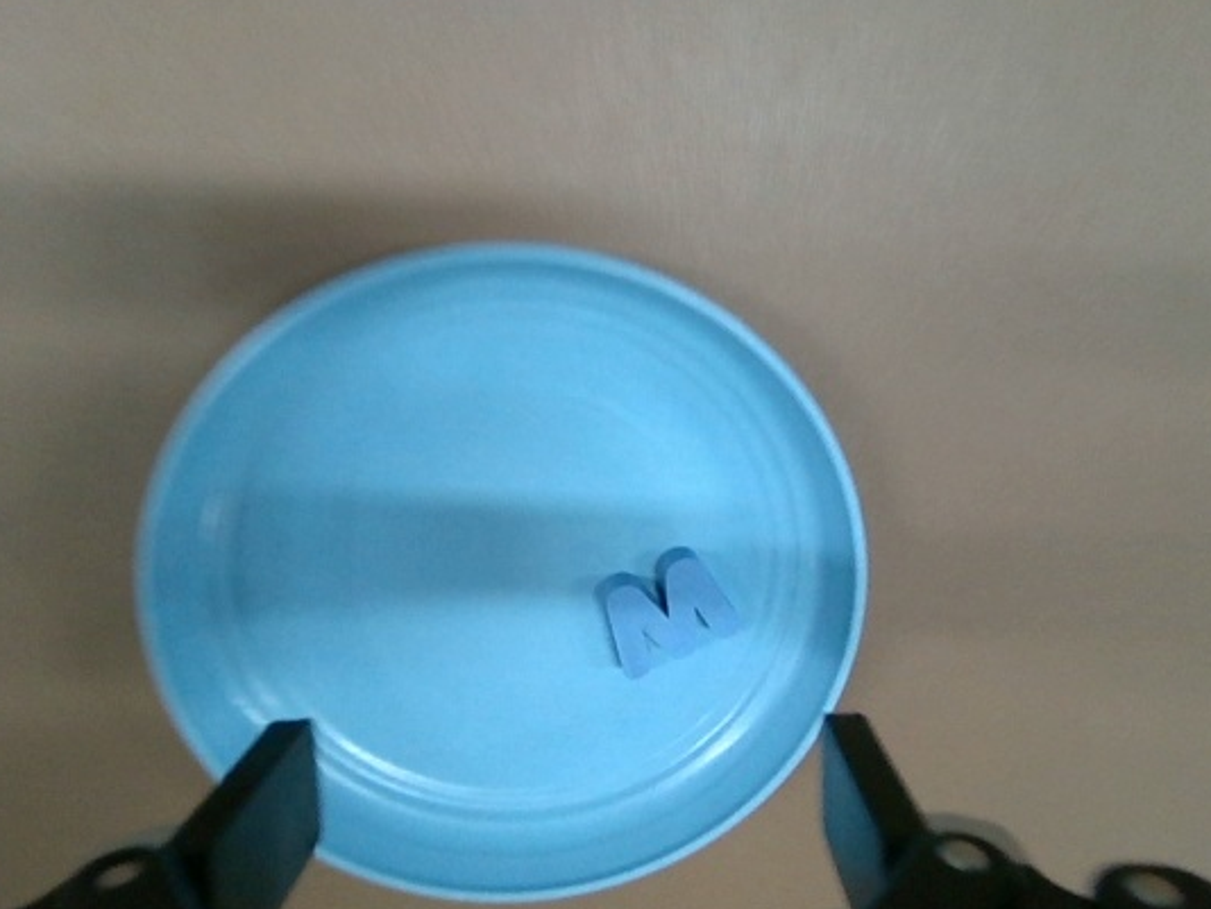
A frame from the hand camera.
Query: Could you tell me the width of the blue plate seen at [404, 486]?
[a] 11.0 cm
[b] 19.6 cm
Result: b
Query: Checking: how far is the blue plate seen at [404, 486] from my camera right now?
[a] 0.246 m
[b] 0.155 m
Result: a
